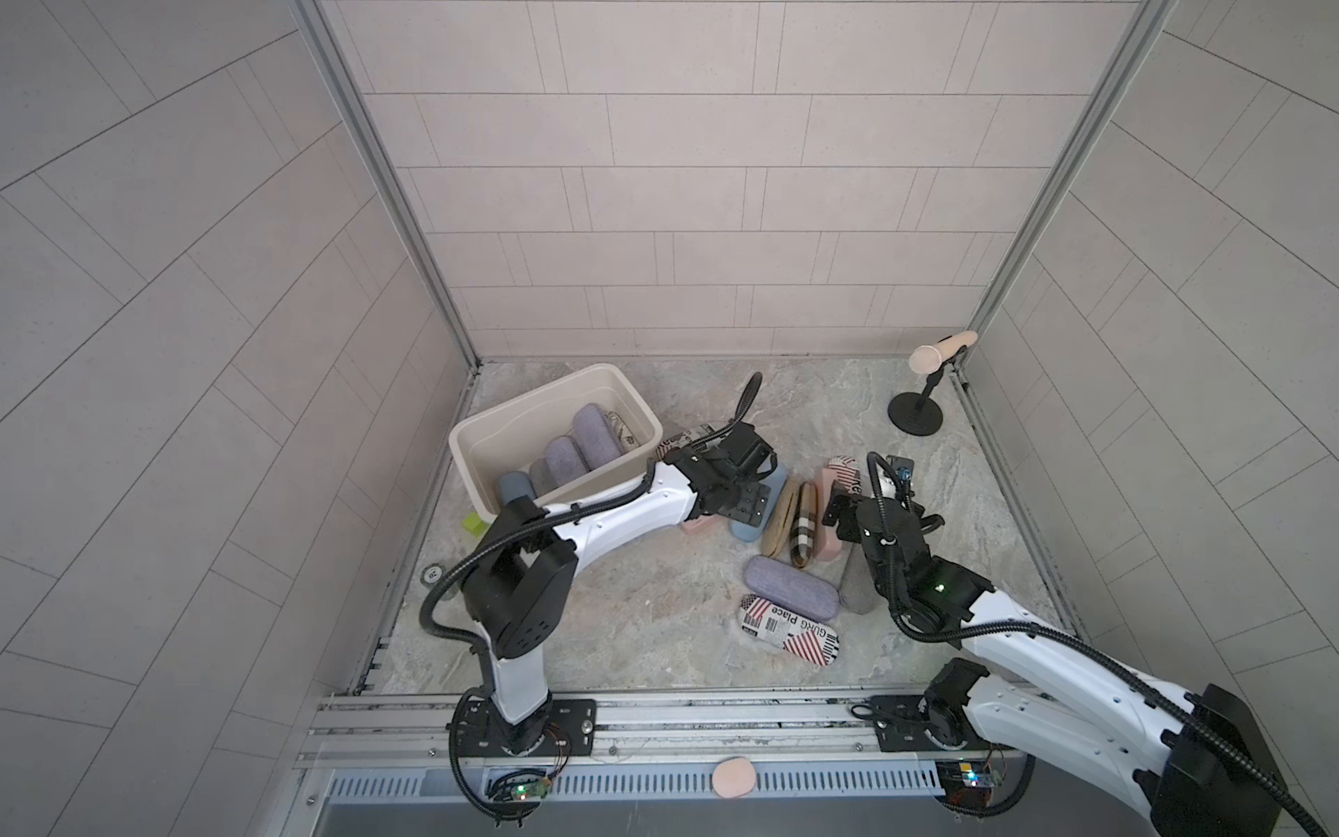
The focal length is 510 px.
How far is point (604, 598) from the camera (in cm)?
86.5
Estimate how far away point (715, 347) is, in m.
1.256
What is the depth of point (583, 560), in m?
0.489
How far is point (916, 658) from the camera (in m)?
0.807
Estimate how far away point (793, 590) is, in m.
0.844
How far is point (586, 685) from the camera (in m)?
0.778
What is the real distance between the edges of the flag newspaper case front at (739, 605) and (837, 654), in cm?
16.3
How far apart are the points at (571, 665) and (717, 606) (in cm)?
24.7
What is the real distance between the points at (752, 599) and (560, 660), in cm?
31.7
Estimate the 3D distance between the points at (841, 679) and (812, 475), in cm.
36.0
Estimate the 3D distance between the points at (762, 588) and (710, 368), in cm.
53.3
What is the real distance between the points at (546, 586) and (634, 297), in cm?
79.5
